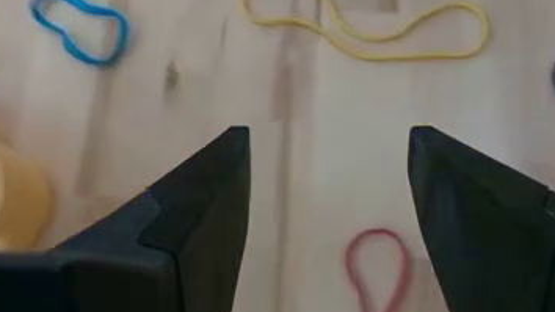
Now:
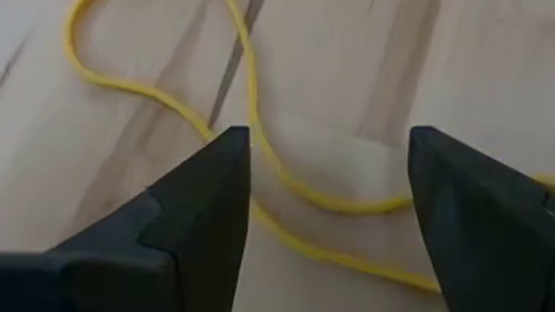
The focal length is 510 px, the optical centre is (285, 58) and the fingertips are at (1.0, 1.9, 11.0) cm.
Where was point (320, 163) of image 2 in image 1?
[368, 25]
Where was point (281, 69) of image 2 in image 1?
out of view
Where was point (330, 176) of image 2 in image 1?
[373, 29]
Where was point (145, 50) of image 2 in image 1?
[278, 5]
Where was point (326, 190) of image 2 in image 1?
[374, 34]
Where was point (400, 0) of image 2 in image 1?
out of view
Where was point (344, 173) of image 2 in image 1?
[379, 26]
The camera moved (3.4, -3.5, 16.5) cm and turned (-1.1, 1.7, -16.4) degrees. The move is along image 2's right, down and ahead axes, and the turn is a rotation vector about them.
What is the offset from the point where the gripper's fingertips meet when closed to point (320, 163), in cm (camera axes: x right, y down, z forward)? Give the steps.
Match in image 1: (368, 25)
Lens distortion: small
Corrected for the turn = (368, 25) rotated by (1.1, -1.7, 16.4) degrees = (360, 38)
Disparity in y = 38 − 163 = -125 px
Pixels from centre = 38 − 58 = -20 px
Depth = (focal length × move down − pixels from centre × move ahead) / disparity = (510 × (-3.5) − (-20) × 16.5) / (-125) = (-1785 − (-330)) / (-125) = -1455 / (-125) = 11.6 cm
Right of the camera = (x − centre x) × depth / focal length = (320 − 285) × 11.6 / 510 = 0.8 cm
Down from the camera = (y − centre y) × depth / focal length = (163 − 58) × 11.6 / 510 = 2.4 cm
From the fingertips = (right, down, depth) − fingertips = (0.8, 2.4, 11.6) − (1.0, 1.9, 11.0) = (-0.2, 0.5, 0.6) cm
Is that point where the fingertips would close? yes
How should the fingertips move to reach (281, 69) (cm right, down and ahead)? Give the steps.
Match in image 1: out of view, so can't triangulate
Estimated depth ≈ 12.7 cm
Right of the camera = (x − centre x) × depth / focal length = (281 − 285) × 12.7 / 510 = -0.1 cm
Down from the camera = (y − centre y) × depth / focal length = (69 − 58) × 12.7 / 510 = 0.3 cm
From the fingertips = (right, down, depth) − fingertips = (-0.1, 0.3, 12.7) − (1.0, 1.9, 11.0) = (-1.1, -1.6, 1.7) cm
Is that point where the fingertips would close? no
